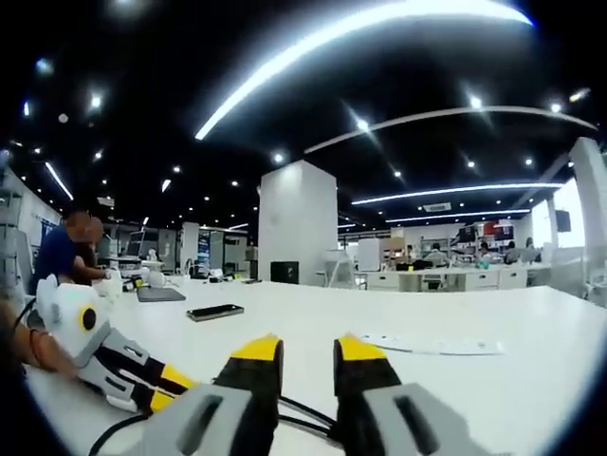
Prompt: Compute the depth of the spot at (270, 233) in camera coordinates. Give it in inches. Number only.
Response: 130.6

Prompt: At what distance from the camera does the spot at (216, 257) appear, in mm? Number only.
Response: 4884

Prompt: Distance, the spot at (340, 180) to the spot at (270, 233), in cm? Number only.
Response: 202.8

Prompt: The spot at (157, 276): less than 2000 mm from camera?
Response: Yes

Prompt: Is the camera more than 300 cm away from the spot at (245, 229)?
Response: Yes

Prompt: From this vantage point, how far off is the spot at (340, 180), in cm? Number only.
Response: 422.3

